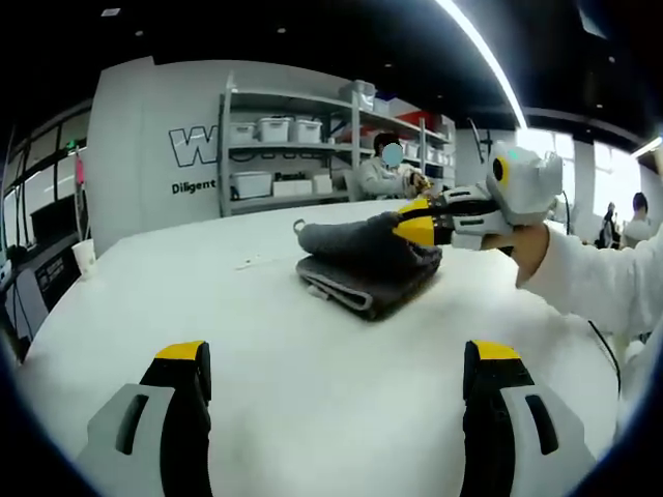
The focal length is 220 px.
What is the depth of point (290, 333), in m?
0.208
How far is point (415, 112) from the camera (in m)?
4.000
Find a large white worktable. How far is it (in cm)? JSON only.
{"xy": [335, 404], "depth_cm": 13.0}
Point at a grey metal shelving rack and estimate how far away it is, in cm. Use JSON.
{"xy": [235, 100], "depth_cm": 174.4}
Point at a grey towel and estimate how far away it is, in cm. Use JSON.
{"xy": [365, 266], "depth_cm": 28.3}
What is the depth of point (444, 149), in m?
4.465
